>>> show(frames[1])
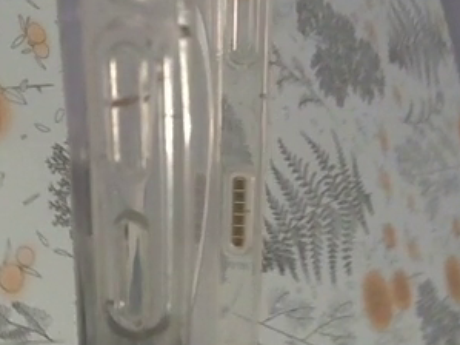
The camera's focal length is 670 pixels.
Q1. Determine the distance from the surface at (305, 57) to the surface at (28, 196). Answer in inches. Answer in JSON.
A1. {"result_in": 10.5}

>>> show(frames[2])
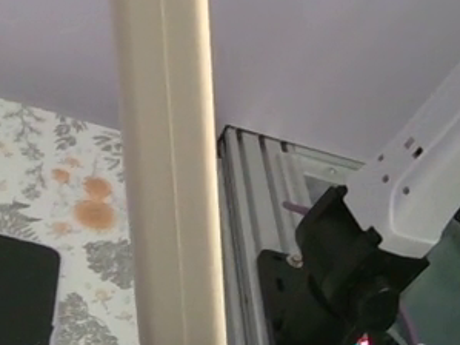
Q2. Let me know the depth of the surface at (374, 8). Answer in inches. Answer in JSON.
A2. {"result_in": 30.1}

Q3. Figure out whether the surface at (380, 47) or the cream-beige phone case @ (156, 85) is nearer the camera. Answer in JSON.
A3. {"result": "cream-beige phone case @ (156, 85)"}

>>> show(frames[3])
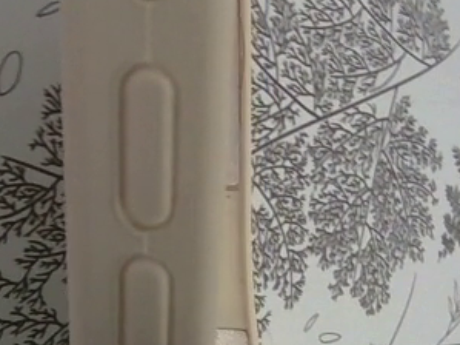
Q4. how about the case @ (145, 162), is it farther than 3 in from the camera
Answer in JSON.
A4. {"result": false}

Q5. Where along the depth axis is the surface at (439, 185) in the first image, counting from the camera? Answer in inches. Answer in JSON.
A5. {"result_in": 24.4}

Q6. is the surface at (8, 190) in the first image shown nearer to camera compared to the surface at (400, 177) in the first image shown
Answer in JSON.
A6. {"result": true}

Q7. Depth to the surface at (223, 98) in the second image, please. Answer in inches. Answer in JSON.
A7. {"result_in": 31.9}

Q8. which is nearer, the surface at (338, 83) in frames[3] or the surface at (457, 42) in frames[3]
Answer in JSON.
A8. {"result": "surface at (338, 83) in frames[3]"}

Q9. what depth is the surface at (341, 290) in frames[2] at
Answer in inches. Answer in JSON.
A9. {"result_in": 19.8}

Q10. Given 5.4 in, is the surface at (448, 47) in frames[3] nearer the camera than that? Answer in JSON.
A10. {"result": false}

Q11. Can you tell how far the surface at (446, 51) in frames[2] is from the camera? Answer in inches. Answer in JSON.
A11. {"result_in": 31.9}

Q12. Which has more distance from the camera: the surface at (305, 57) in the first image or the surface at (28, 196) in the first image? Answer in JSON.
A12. {"result": "surface at (305, 57) in the first image"}

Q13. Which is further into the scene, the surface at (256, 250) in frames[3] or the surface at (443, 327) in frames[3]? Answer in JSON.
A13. {"result": "surface at (443, 327) in frames[3]"}

